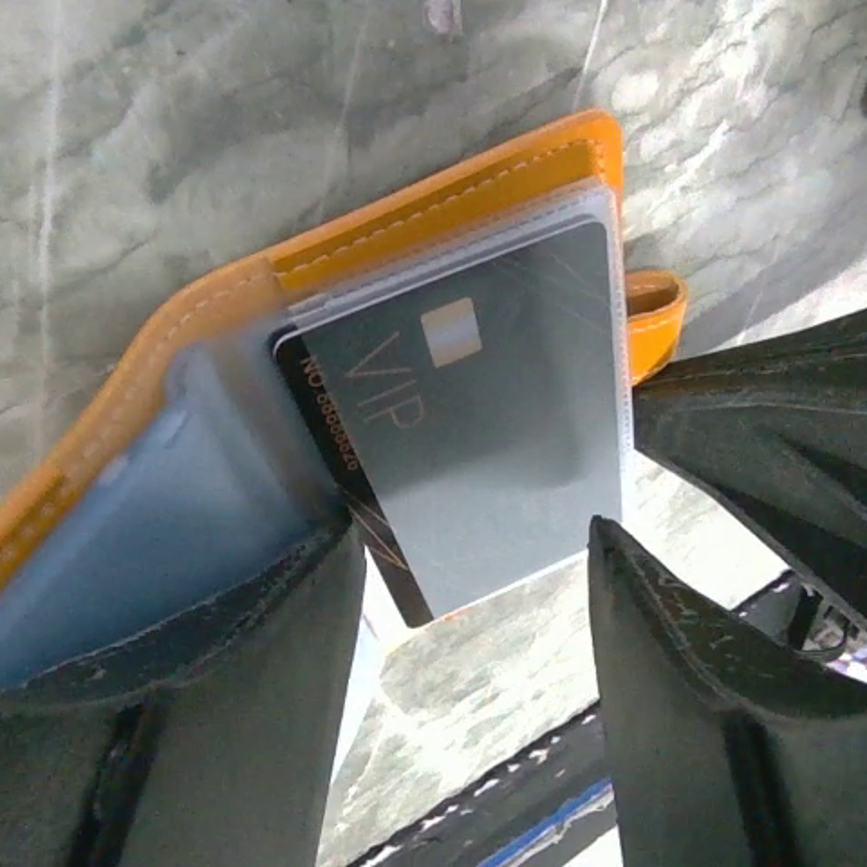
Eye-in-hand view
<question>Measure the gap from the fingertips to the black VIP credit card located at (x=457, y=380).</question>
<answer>Estimated at 1.4 in.</answer>
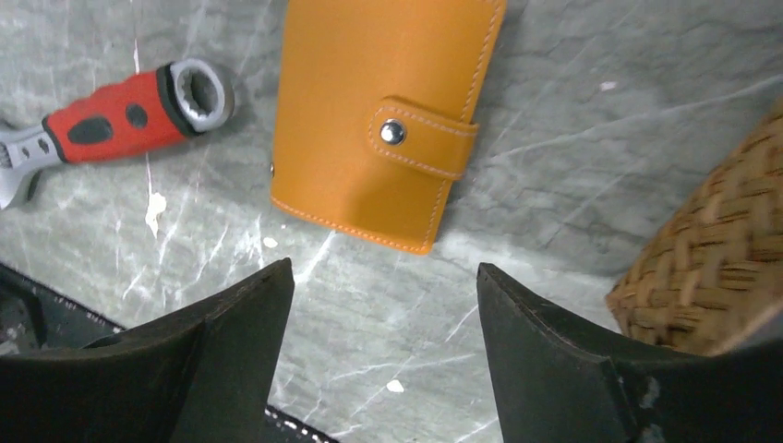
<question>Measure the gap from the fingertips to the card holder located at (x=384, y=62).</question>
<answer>Estimated at 2.9 in.</answer>
